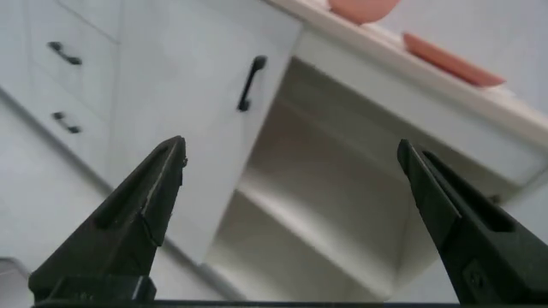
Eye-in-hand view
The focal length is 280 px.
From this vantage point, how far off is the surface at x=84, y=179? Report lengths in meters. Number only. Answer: 0.952
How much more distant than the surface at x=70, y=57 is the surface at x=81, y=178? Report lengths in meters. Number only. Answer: 0.234
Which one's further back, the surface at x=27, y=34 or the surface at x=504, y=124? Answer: surface at x=27, y=34
